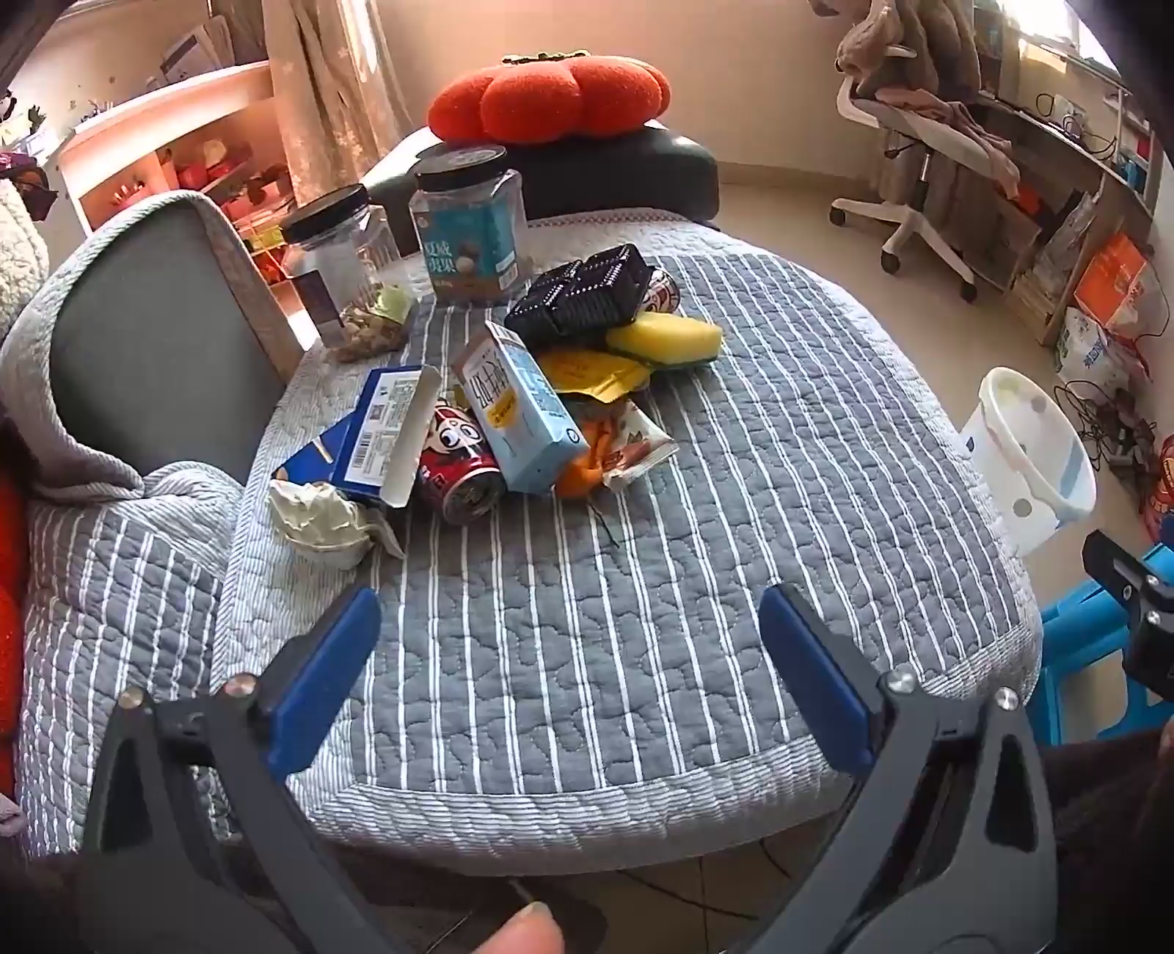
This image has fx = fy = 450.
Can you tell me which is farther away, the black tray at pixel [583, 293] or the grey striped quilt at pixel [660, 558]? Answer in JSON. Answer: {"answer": "black tray"}
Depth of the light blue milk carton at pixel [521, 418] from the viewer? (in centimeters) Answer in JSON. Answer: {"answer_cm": 27.6}
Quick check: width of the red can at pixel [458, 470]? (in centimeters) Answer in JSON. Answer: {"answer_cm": 5.0}
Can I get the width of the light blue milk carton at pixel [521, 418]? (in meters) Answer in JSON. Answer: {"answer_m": 0.052}
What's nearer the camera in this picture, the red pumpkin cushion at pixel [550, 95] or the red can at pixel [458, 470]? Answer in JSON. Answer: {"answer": "red can"}
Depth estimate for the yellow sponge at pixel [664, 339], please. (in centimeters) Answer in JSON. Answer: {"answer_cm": 31.2}
